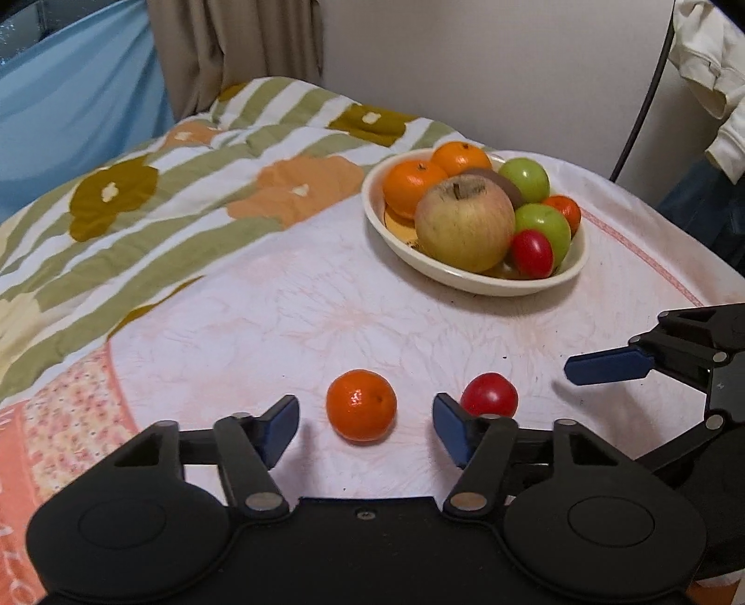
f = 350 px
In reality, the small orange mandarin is 3.7 cm wide.
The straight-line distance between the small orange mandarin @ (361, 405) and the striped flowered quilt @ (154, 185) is 71.5 cm.
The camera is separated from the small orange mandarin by 16.5 cm.
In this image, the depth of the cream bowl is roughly 21.0 cm.
